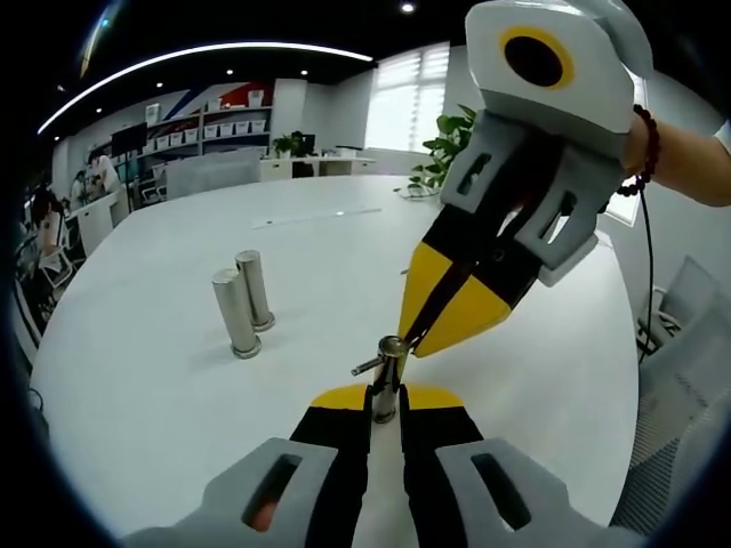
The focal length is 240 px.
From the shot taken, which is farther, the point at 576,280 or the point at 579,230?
the point at 576,280

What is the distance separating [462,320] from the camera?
0.09 m

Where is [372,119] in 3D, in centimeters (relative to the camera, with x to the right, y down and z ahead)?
(-14.5, -273.4, 350.5)

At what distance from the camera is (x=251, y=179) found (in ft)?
2.79

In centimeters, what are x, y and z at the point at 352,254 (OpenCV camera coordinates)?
(-3.9, -3.3, 32.6)

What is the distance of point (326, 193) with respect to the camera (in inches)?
26.33

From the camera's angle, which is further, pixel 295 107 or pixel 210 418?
pixel 295 107

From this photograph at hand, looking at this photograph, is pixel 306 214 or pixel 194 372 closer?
pixel 194 372

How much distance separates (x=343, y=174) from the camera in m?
3.12

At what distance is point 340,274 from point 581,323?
1.037 feet

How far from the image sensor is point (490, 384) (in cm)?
15.7

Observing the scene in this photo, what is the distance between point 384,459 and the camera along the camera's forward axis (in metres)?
0.11

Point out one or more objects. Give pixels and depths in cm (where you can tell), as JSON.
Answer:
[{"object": "metal pin", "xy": [388, 377], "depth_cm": 10.7}, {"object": "cotter pin", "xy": [366, 365]}]

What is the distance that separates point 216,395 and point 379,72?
4678 millimetres

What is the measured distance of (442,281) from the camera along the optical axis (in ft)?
0.34

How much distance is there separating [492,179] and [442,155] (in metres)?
0.71

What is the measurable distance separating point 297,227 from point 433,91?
128.53 inches

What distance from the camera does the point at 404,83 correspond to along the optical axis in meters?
2.76
